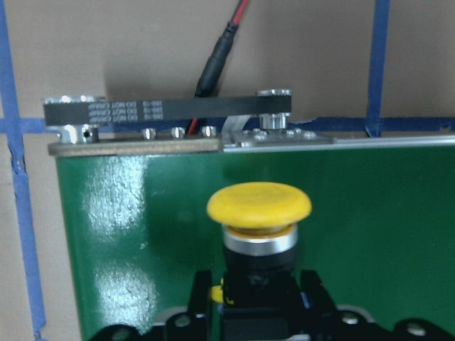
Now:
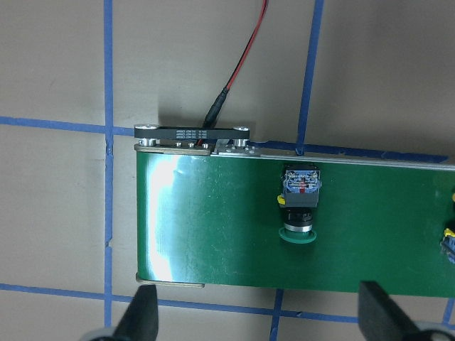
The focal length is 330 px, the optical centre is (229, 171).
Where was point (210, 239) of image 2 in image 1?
hidden
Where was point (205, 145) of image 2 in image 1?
[210, 131]
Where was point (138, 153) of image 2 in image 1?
[60, 160]
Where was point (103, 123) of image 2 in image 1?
[1, 115]
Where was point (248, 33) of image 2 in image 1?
out of view
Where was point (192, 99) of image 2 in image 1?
[168, 52]
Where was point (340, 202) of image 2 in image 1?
out of view
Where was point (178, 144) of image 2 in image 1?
[150, 134]
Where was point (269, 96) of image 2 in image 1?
[313, 33]
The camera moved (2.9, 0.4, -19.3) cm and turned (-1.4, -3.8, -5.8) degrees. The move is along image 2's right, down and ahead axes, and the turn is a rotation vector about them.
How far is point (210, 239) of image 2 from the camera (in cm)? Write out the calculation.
Match in image 1: hidden, so can't triangulate
Estimated depth: about 36.8 cm
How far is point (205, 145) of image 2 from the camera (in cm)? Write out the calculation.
Match in image 1: (210, 131)
Lens distortion: small
With the camera's turn undone = (210, 131) rotated by (1.4, 3.8, 5.8) degrees = (236, 122)
Shift in x = 236 - 205 = 31 px
Pixels from centre = 236 - 229 = 7 px
Depth = (focal length * move right - pixels from centre * move ahead) / shift = (330 * 2.9 - 7 * (-19.3)) / 31 = (957 - (-135.1)) / 31 = 1092.1 / 31 = 35.2 cm
